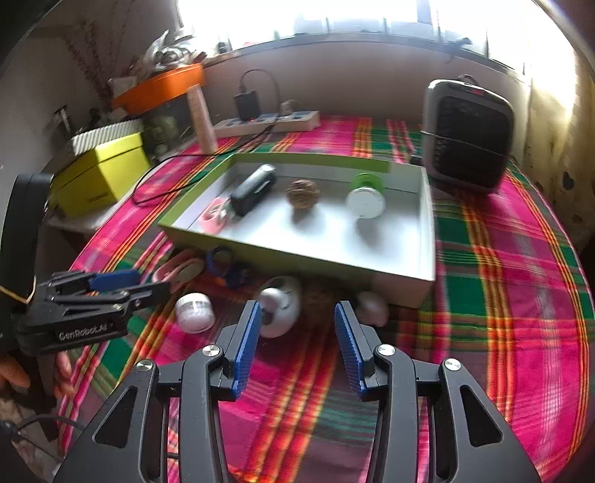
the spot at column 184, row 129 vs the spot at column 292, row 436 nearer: spot at column 292, row 436
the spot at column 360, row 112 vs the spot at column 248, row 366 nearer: spot at column 248, row 366
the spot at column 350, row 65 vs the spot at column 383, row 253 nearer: spot at column 383, row 253
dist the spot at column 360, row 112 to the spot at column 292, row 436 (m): 0.611
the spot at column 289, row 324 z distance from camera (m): 0.136
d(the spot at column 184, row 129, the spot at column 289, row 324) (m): 0.611
